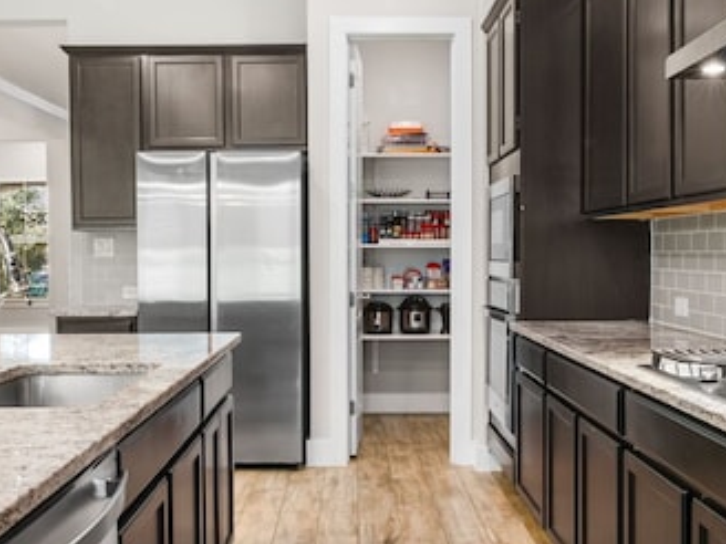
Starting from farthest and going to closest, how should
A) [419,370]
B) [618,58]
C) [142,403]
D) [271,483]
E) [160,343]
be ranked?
[419,370] > [271,483] > [618,58] > [160,343] > [142,403]

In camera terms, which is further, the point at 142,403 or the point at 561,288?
the point at 561,288

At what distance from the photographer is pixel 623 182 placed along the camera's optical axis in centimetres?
347

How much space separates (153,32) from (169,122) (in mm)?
682

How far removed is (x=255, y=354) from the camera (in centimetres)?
474

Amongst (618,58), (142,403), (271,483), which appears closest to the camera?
(142,403)

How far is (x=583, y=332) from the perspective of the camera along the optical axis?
11.2 ft

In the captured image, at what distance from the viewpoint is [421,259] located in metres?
6.38

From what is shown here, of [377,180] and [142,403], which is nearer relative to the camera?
[142,403]

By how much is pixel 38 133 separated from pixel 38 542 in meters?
10.2

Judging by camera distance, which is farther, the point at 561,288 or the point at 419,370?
the point at 419,370

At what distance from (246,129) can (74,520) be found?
3983 mm

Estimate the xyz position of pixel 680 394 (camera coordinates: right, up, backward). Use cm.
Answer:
(70, -27, -191)

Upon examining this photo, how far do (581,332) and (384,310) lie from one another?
9.46 ft

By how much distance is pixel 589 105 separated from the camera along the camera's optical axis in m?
3.79

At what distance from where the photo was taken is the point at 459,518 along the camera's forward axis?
3822 millimetres

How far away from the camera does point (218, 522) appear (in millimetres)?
2745

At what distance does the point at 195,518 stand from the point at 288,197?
8.45 feet

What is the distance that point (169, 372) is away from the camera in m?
2.26

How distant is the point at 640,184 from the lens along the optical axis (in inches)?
127

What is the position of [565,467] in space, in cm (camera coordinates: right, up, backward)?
(69, -67, -294)

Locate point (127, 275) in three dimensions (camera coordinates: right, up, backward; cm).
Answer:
(-153, -2, -556)

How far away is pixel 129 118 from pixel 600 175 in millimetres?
2828
